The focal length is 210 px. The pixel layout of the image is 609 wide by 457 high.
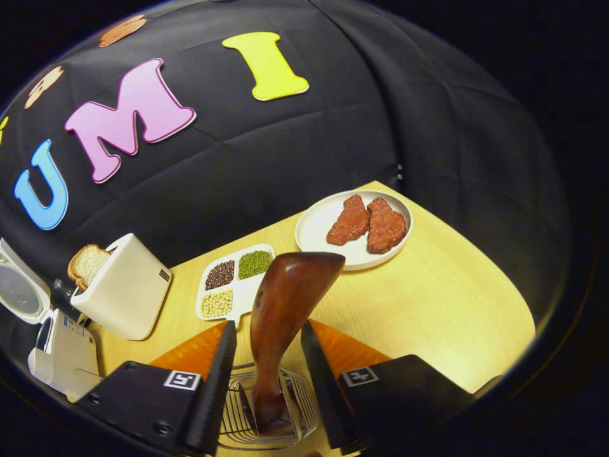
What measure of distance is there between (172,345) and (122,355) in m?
0.177

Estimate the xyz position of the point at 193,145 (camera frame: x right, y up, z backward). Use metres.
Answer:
(-0.266, 0.242, -0.417)

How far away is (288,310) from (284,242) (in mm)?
307

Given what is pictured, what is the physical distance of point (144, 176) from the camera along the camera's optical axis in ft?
1.301

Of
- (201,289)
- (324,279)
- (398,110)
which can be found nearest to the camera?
(324,279)

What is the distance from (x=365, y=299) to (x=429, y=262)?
10.7 cm

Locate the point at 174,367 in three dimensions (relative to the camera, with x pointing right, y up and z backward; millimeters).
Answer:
(-57, -76, -60)

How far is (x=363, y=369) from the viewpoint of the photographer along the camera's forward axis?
0.067 meters

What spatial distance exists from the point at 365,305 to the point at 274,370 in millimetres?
158

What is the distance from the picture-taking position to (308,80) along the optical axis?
438 millimetres

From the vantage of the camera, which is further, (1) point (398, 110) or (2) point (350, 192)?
(1) point (398, 110)

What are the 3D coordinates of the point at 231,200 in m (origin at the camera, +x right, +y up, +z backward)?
(-0.197, 0.089, -0.525)

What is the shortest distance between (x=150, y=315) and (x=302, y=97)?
0.711m

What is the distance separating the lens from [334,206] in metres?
0.406

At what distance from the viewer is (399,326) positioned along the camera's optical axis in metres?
0.185

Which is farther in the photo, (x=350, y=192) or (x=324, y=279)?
(x=350, y=192)

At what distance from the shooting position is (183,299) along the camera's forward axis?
0.331 metres

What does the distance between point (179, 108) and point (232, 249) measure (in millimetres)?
430

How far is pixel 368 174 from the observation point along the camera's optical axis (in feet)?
2.179

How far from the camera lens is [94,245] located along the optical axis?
9.38 inches

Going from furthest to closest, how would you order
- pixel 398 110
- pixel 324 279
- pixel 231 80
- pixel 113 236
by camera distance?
pixel 398 110, pixel 113 236, pixel 231 80, pixel 324 279

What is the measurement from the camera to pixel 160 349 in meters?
0.227

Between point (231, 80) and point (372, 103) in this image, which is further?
point (372, 103)
